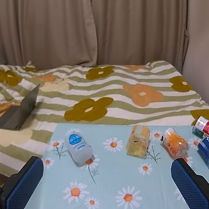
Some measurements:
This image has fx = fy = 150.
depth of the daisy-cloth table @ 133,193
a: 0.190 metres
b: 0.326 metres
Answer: b
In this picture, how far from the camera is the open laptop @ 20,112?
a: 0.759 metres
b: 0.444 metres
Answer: a
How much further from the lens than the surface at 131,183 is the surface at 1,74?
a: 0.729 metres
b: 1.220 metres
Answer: a
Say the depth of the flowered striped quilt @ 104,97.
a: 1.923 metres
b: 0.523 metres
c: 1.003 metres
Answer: c
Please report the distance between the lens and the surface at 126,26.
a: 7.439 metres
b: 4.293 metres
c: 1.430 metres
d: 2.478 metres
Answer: c
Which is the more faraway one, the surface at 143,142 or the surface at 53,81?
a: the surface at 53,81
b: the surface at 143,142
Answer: a
